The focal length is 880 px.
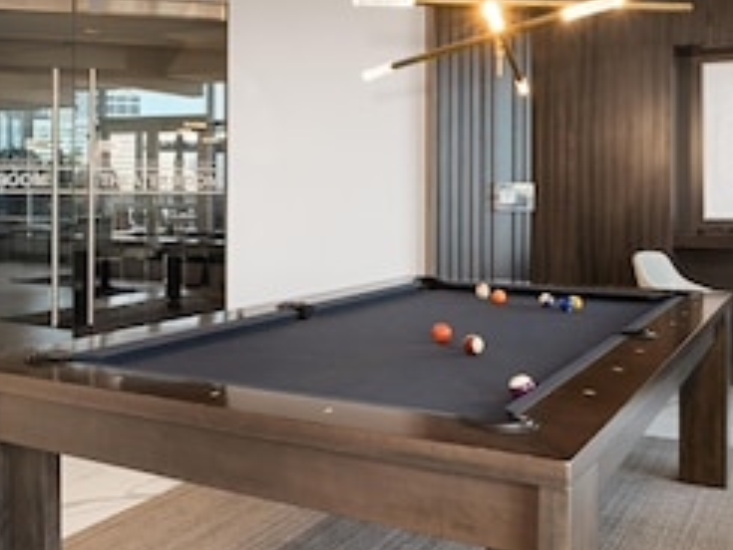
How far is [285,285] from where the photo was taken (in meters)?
5.86

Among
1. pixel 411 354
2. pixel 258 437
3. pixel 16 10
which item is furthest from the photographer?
pixel 16 10

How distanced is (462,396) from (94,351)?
99 cm

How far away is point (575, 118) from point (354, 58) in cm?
153

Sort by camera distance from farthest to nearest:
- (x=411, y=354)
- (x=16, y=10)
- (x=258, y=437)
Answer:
(x=16, y=10) > (x=411, y=354) > (x=258, y=437)

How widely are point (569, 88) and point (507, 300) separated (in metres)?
2.55

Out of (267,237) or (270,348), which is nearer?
(270,348)

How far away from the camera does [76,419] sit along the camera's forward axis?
6.69 feet

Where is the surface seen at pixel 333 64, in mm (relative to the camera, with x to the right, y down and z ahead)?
(-229, -1427, 5820)

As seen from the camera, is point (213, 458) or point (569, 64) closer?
point (213, 458)

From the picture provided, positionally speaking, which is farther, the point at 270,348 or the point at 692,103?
the point at 692,103

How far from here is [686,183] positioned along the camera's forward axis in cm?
582

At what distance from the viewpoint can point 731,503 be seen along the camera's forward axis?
12.0 ft

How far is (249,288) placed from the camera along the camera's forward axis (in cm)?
577

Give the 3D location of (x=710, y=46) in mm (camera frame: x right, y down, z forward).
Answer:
(2150, -1451, 5526)

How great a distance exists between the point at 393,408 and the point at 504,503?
39 centimetres

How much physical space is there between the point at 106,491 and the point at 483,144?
11.1 feet

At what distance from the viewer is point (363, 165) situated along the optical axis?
5.94 meters

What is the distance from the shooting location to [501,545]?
1.57 m

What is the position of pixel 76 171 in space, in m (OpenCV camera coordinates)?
(-1.81, -0.65, 5.38)

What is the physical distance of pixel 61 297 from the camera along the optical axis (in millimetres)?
5450

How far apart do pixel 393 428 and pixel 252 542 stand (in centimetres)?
176

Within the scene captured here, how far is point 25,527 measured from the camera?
2.27 metres
